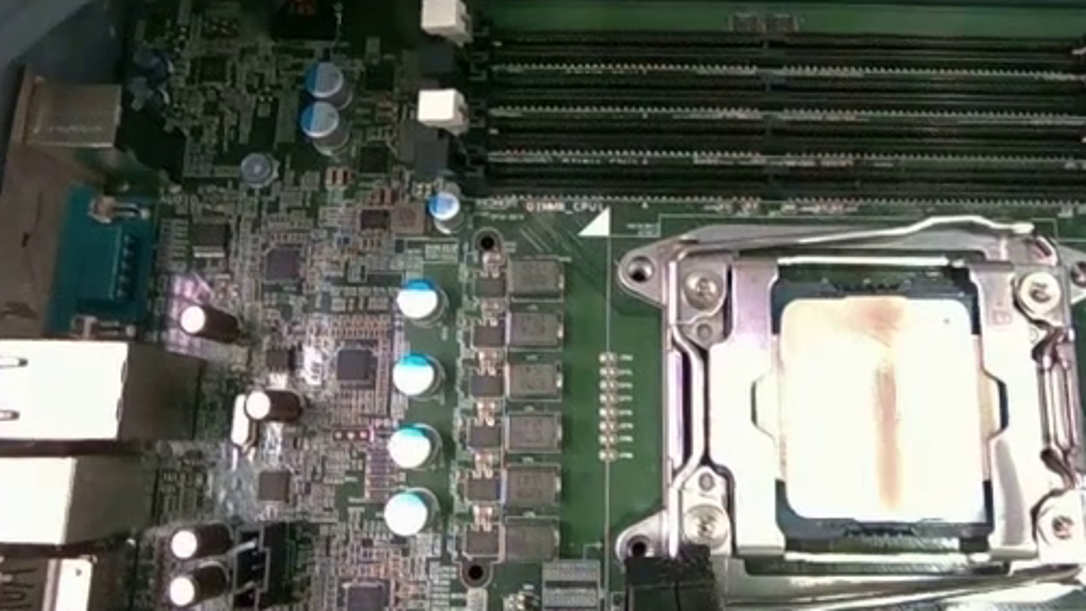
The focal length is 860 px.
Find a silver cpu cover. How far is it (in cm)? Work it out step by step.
Pixel: (871, 398)
Edges: (665, 423), (1077, 408)
Size in pixels = √((1077 - 665)² + (423 - 408)²) = 412 px
Physical size ≈ 8.2 cm
Depth = focal length × physical size / size in pixels = 860 × 8.2 / 412 = 17.1 cm
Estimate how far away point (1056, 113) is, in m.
0.187
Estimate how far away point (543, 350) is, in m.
0.175
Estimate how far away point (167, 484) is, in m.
0.168
